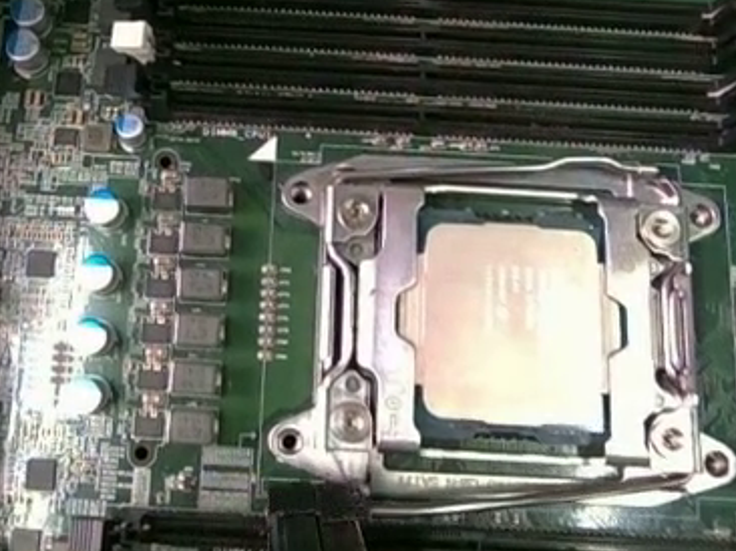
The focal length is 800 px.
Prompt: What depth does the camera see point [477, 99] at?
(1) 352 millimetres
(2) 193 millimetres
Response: 2

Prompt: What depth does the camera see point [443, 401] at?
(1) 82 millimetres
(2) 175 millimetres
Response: 2

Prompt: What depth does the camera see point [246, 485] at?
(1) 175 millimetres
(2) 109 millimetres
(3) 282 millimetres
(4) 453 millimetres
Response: 1

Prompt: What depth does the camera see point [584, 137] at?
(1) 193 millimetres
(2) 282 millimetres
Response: 1

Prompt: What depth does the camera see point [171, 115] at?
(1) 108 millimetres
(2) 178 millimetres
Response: 2

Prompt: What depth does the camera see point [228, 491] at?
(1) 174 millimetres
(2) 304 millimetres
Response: 1

